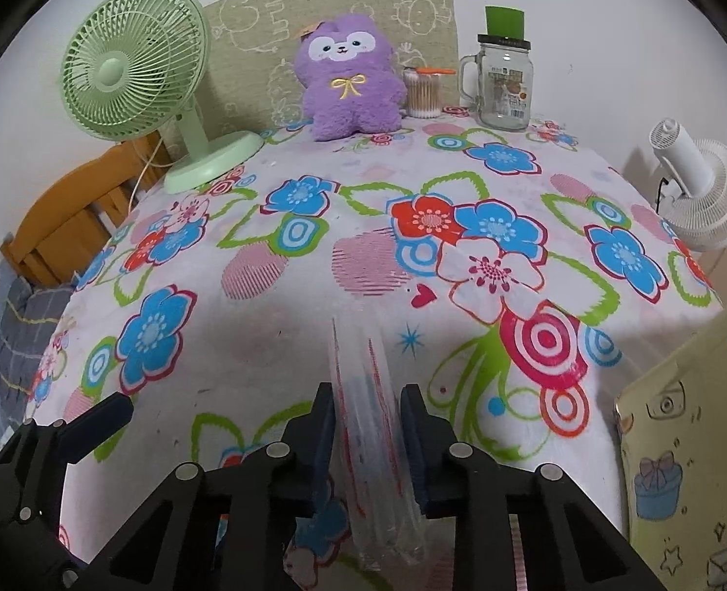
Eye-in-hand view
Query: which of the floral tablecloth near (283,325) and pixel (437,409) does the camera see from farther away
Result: floral tablecloth near (283,325)
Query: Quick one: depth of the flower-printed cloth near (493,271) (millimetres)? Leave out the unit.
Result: 171
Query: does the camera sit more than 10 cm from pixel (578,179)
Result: yep
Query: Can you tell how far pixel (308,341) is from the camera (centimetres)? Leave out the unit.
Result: 15.8
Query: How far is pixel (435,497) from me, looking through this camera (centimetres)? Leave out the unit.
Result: 6.1
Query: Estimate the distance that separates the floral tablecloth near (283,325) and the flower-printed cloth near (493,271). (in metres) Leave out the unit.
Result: 0.129
